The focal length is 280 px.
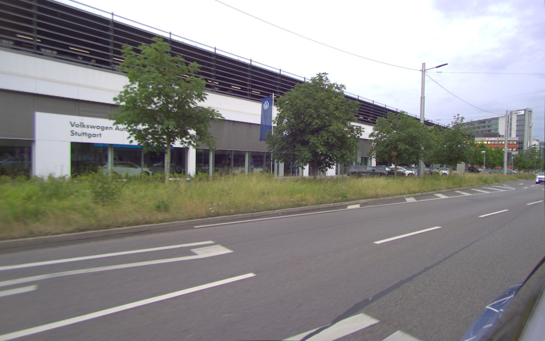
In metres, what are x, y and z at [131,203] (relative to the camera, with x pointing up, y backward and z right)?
(-0.96, -7.72, -3.76)

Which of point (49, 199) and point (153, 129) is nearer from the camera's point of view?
point (49, 199)

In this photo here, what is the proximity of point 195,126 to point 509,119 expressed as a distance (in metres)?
55.5

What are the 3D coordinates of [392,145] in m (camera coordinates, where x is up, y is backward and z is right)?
(1.75, -23.67, 10.35)

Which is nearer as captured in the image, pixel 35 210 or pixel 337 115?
pixel 35 210

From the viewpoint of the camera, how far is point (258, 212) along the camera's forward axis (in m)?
8.98

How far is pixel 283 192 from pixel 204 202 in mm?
4172

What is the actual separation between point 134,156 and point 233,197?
3624 centimetres

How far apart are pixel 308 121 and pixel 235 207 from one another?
906 cm

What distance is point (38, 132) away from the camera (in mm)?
18946

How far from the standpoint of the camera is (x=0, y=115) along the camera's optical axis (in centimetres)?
1801

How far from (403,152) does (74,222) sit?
24.9m

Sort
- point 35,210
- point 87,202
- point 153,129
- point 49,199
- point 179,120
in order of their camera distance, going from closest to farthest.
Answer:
point 35,210 < point 87,202 < point 49,199 < point 153,129 < point 179,120

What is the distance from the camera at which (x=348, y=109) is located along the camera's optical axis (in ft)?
59.4

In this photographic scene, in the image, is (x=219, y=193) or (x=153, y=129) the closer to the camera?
(x=219, y=193)

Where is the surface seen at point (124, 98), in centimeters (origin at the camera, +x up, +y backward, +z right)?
(320, -1362, -698)

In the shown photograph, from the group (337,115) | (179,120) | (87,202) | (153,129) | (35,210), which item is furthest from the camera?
(337,115)

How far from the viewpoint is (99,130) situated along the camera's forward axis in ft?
70.2

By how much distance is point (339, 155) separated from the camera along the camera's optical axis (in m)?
17.3

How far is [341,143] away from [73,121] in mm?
18886

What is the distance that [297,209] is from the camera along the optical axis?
10.2m

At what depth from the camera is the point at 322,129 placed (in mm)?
17504

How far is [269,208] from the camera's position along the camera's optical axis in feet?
31.3
